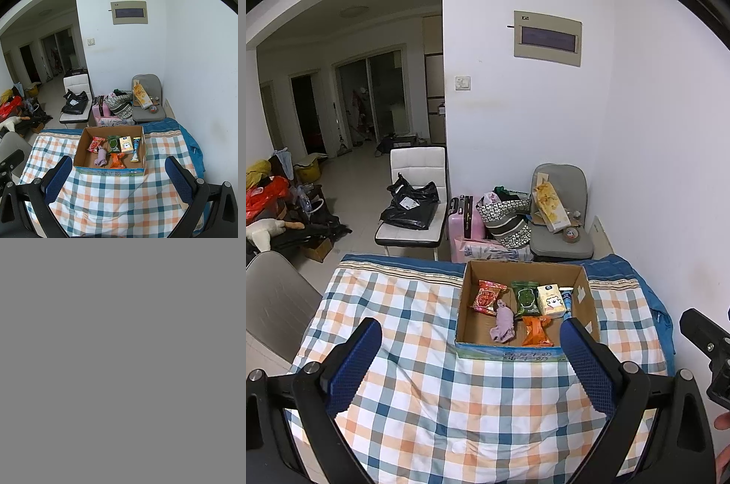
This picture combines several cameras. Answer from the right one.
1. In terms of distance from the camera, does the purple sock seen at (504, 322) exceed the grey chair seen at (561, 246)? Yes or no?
no
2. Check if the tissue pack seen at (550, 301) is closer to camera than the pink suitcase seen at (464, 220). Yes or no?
yes
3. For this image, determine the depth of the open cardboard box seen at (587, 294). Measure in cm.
55 centimetres
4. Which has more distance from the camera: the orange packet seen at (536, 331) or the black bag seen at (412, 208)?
the black bag
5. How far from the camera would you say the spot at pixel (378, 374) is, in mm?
429 millimetres
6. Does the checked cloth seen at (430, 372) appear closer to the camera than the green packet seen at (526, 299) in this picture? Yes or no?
yes
